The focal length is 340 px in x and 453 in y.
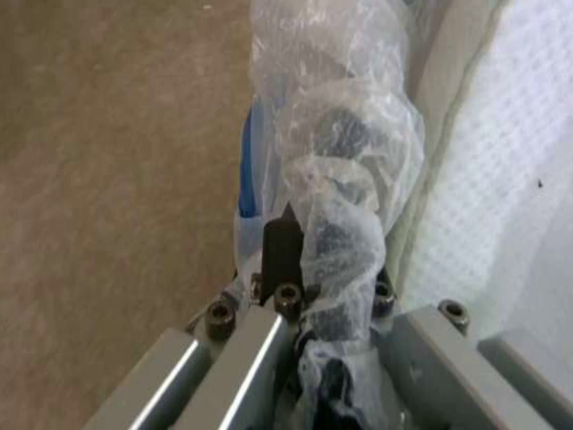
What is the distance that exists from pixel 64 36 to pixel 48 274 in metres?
0.213

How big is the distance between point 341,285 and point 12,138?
0.406 metres

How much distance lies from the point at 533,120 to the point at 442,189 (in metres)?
0.038

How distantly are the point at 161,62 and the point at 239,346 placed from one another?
1.334 ft

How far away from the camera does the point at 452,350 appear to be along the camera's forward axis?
0.081 metres

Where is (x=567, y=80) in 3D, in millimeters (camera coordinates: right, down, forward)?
(98, -35, 119)

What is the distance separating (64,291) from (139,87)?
19.4 cm

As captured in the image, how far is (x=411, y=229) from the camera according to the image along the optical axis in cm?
12.4

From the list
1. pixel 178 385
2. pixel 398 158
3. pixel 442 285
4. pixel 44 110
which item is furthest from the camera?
pixel 44 110

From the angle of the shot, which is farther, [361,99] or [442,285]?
[442,285]

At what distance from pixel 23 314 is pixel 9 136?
0.145 m

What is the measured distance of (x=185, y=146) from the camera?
41.1 centimetres

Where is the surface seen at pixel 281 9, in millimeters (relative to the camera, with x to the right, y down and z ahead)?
(-2, -57, 124)

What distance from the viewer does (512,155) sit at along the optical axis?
0.124 m

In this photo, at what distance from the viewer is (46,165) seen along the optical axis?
14.09 inches

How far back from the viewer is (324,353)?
9.4cm

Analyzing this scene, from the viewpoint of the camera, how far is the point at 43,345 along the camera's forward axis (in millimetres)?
324

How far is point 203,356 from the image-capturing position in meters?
0.087

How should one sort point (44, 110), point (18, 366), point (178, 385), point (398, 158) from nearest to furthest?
point (178, 385)
point (398, 158)
point (18, 366)
point (44, 110)

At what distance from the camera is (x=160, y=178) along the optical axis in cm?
39.3

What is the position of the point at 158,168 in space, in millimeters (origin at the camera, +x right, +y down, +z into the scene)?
(-151, -41, 394)

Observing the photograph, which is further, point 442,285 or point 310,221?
point 442,285

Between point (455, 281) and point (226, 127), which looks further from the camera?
point (226, 127)
